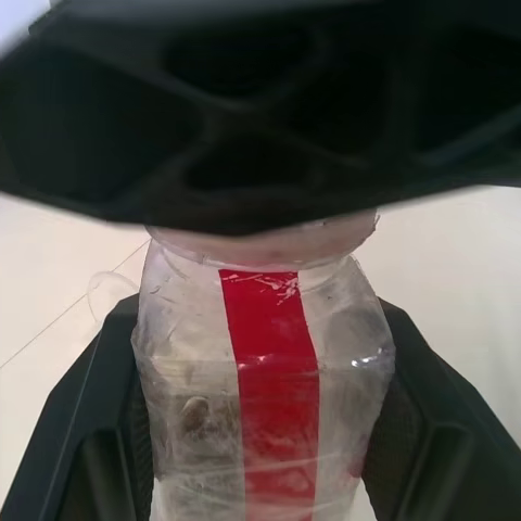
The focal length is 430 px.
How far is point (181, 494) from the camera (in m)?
0.070
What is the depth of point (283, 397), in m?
0.060
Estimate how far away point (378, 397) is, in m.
0.062
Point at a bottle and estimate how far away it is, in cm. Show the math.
Location: (262, 339)
Edge pixels: (142, 383), (393, 363)
Apparent span = sqrt((393 - 142)**2 + (383 - 363)**2) = 252 px
Physical span ~ 3.6 cm
Depth = focal length * physical span / apparent span = 430 * 3.6 / 252 = 6.1 cm
